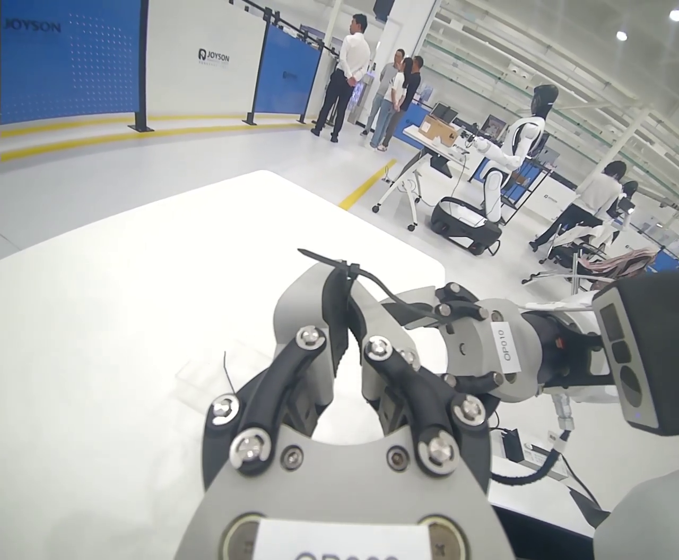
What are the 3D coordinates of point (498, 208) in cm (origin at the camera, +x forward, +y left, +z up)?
(242.1, -148.0, 69.4)

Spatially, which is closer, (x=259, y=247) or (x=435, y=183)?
(x=259, y=247)

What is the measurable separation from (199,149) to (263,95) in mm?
1400

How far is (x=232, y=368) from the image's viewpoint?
11.42 inches

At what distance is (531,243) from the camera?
369.3 cm

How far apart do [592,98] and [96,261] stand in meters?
6.67

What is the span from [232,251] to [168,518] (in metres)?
0.35

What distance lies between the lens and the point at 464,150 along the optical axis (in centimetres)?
202.6

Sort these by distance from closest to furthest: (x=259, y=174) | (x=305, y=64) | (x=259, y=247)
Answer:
(x=259, y=247)
(x=259, y=174)
(x=305, y=64)

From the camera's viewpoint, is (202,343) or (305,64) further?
(305,64)

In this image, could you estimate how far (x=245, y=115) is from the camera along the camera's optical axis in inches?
112.30

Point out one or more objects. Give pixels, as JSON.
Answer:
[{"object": "clear plastic sheet", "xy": [200, 373]}, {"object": "black zip tie", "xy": [371, 278]}]

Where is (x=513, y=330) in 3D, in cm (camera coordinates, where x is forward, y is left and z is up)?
(18.0, -12.1, -3.7)

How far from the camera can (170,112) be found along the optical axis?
2.07m

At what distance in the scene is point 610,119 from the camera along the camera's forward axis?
4.04m

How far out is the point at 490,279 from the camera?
2.33 metres

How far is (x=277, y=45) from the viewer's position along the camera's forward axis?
2.69 meters

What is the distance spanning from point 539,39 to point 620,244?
3389 millimetres
